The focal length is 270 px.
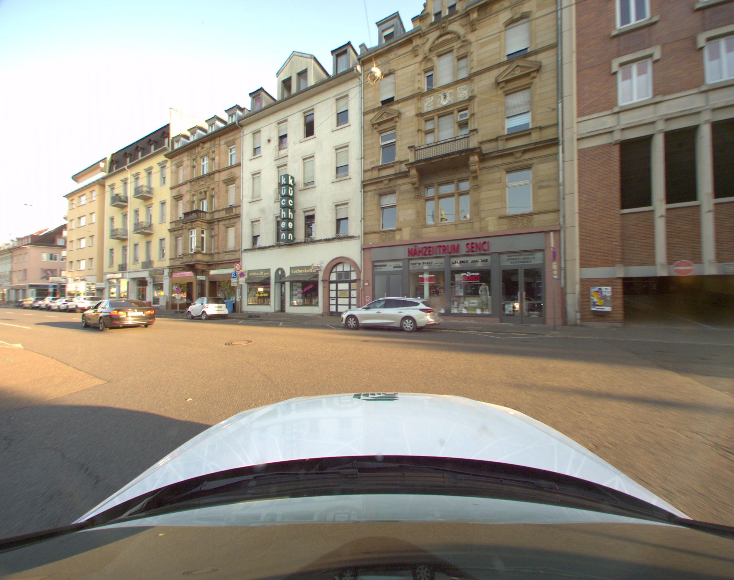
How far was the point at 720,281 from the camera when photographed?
52.8ft

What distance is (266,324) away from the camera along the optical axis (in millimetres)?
15490

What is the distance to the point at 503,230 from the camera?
1370cm

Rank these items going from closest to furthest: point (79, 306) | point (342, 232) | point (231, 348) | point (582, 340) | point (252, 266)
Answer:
point (231, 348), point (582, 340), point (342, 232), point (252, 266), point (79, 306)

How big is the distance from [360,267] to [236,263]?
949 cm

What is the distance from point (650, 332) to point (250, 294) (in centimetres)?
2408

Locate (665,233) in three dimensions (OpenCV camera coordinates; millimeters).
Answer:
(12006, -2207, 11253)

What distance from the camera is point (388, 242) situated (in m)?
16.6

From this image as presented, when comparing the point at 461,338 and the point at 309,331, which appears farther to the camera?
the point at 309,331

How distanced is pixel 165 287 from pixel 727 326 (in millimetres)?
39861

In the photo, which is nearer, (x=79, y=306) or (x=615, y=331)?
(x=615, y=331)

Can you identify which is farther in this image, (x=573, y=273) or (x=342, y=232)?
(x=342, y=232)

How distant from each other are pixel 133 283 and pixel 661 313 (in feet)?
155

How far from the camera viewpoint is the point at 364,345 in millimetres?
8106

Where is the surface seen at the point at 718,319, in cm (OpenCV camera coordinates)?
(1494, 134, 1183)

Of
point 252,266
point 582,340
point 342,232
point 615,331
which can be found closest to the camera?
point 582,340

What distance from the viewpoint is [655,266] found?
1132 cm

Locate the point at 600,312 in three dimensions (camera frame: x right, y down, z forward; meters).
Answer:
(9.85, 1.02, 11.84)

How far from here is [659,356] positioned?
644 cm

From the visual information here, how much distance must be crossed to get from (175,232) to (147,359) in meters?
26.8

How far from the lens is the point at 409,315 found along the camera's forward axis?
461 inches

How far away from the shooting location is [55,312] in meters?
30.6

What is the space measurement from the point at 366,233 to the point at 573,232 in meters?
10.8
